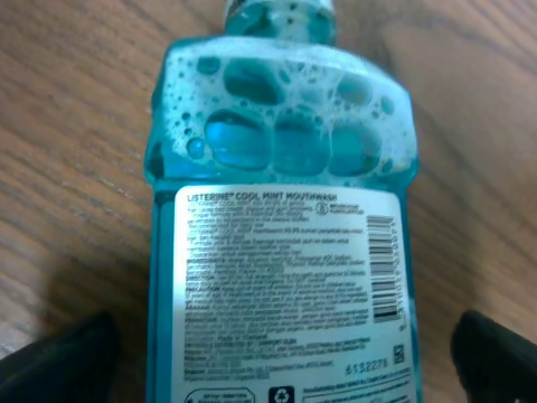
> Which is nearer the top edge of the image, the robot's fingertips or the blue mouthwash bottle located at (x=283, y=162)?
The blue mouthwash bottle located at (x=283, y=162)
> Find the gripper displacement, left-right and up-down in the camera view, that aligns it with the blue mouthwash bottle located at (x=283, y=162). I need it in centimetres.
0.1 cm to the right and 4.5 cm up
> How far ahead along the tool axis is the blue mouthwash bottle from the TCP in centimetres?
Roughly 0.5 cm
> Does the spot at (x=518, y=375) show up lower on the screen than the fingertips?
Yes
